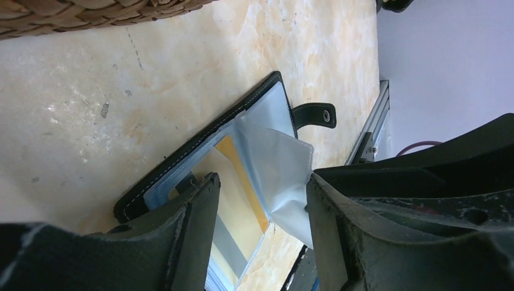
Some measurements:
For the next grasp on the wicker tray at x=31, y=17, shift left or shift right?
left
